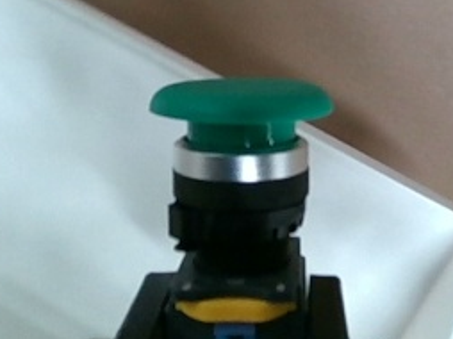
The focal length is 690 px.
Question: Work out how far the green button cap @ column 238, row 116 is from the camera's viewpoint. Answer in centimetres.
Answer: 13.4 cm

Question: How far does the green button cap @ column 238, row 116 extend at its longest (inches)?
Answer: 1.3 in

